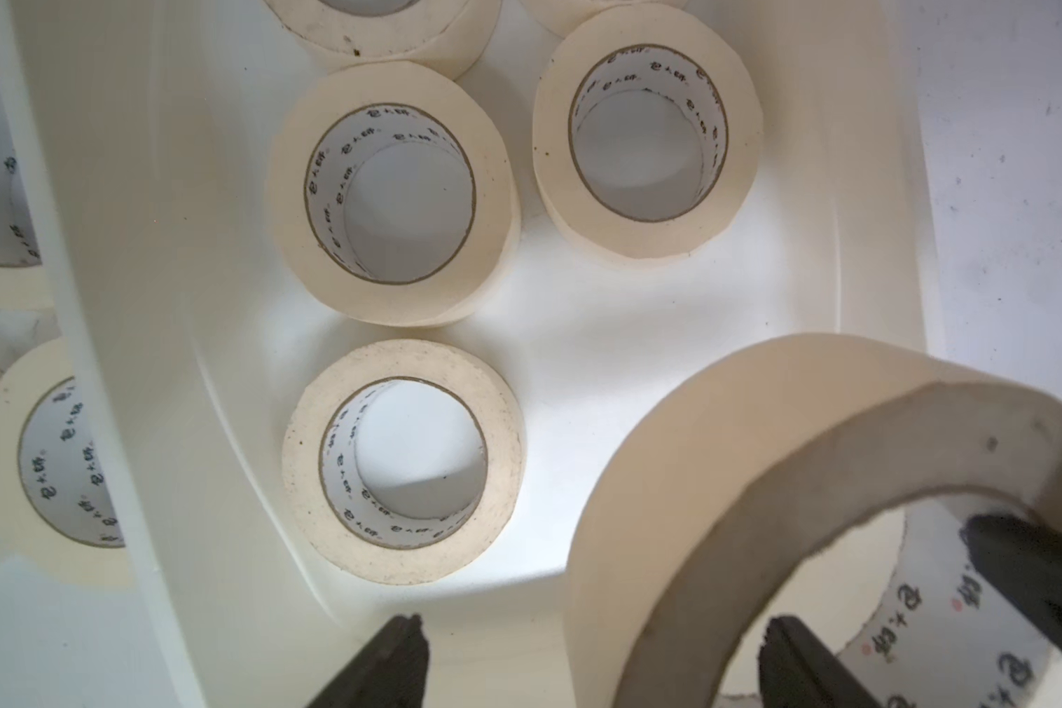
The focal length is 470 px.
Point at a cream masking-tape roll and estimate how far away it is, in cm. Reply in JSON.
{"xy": [389, 184], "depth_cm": 25.8}
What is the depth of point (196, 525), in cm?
19.4
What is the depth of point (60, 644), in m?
0.259
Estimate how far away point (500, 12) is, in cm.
25.8
